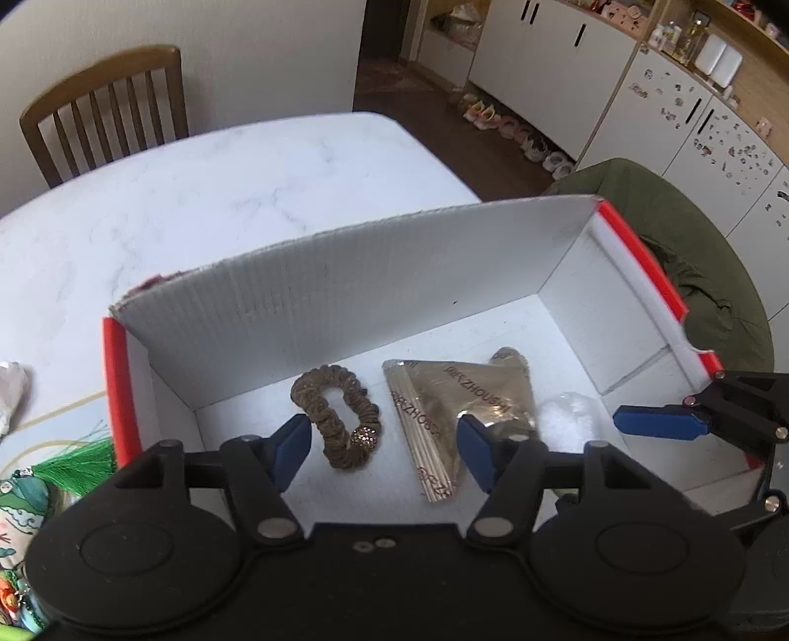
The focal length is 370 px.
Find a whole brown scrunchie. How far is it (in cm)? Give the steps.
Position in the image: (338, 417)
Edge pixels: (313, 368), (368, 458)
Size in pixels = √((368 − 313)² + (458 − 368)²) = 105 px
Physical size ≈ 6.0 cm
Distance from the camera = focal length × physical size ÷ size in pixels = 370 × 6.0 ÷ 105 = 21.1 cm
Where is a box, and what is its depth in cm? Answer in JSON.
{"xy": [345, 281], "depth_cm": 17.1}
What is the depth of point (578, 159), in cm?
157.3
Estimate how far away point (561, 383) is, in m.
0.251
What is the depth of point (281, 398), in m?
0.215
